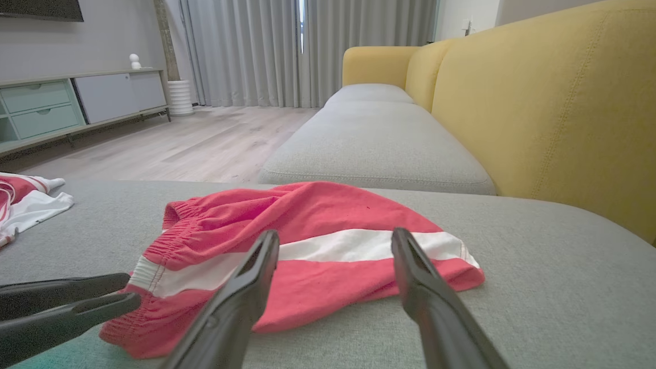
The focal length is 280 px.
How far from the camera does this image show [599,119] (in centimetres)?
47.1

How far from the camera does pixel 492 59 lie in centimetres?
80.5

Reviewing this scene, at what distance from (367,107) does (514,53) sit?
66.8 centimetres

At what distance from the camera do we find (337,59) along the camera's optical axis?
3.525 metres

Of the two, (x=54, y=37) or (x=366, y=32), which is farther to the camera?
(x=366, y=32)

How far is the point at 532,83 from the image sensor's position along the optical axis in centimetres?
57.8

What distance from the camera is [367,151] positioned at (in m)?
0.703

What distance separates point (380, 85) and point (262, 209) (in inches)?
97.30

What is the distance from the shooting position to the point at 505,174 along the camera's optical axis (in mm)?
627

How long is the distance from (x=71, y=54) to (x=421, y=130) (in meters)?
2.811

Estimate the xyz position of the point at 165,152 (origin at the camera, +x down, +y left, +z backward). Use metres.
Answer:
(-0.214, 1.110, -1.950)

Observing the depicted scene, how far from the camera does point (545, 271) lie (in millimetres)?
263

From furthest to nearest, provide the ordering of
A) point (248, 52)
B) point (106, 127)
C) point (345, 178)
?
point (248, 52)
point (106, 127)
point (345, 178)

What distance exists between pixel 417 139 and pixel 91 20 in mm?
3030

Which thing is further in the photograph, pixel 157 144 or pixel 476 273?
pixel 157 144

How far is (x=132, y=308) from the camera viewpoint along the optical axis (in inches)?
6.26

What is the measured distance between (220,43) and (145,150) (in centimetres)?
222.1

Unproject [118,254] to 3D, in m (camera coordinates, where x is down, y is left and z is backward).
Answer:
(0.072, 0.216, -0.281)

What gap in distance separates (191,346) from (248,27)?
4.072 meters

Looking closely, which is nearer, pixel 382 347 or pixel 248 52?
pixel 382 347

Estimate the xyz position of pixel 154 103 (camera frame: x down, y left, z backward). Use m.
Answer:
(-0.755, 1.624, -2.701)

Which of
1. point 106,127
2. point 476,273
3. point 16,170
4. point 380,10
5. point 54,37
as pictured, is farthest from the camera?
point 380,10

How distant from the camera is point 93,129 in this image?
2467 mm
